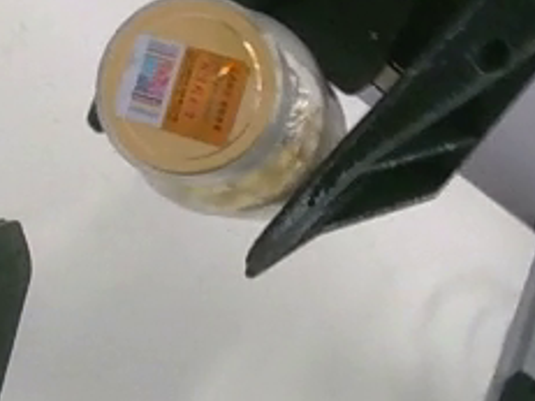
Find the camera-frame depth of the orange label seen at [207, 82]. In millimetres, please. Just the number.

185

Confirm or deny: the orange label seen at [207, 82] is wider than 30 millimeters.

No.

